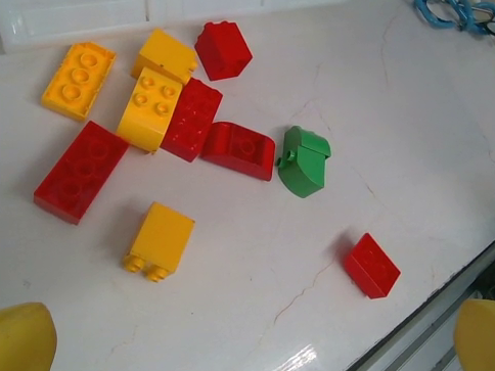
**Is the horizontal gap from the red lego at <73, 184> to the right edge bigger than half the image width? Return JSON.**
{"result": "yes"}

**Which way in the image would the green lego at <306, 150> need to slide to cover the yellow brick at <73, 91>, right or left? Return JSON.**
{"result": "left"}

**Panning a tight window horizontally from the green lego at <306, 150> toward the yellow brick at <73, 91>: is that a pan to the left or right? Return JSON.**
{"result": "left"}

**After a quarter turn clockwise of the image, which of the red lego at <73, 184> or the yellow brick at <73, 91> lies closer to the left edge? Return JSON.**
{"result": "the red lego"}

